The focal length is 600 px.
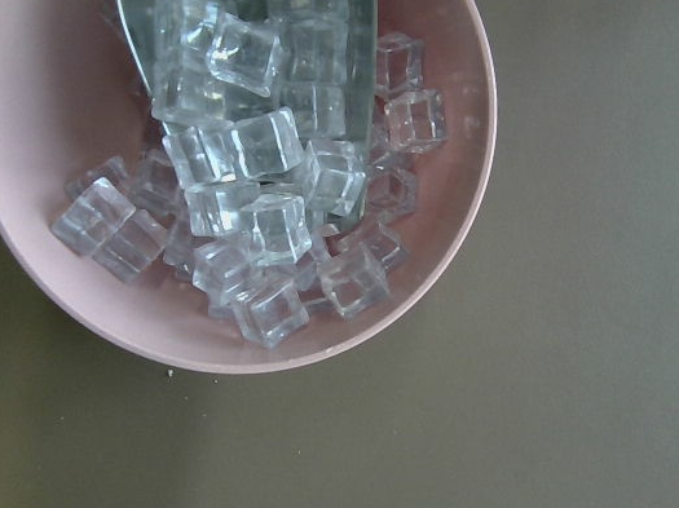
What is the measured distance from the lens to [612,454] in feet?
1.131

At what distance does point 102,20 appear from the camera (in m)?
0.273

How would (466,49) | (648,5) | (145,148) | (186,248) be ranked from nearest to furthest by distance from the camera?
(466,49)
(186,248)
(145,148)
(648,5)

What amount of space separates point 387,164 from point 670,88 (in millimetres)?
179

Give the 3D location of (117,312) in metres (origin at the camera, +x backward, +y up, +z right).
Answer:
(-0.252, -0.024, -0.093)

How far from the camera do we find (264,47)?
23.5 cm

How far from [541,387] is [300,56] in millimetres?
228

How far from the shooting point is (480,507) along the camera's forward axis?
1.131 feet

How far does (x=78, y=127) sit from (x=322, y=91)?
120mm

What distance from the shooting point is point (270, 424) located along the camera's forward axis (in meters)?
0.339

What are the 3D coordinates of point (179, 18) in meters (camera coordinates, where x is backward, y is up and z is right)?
(-0.238, 0.092, -0.063)

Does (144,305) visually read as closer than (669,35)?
Yes

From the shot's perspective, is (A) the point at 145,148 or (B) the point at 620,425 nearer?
(A) the point at 145,148

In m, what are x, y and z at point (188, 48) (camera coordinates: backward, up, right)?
(-0.239, 0.081, -0.059)

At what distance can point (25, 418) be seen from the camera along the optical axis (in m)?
0.335

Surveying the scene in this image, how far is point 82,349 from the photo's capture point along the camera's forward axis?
1.094 ft

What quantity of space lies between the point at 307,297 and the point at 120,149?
12.5 centimetres

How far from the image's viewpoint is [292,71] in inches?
9.45

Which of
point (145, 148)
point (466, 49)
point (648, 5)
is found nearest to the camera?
point (466, 49)

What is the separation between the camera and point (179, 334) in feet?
0.847

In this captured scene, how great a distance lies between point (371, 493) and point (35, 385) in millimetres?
198

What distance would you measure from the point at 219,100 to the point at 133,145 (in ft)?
0.286

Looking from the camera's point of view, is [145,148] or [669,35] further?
[669,35]
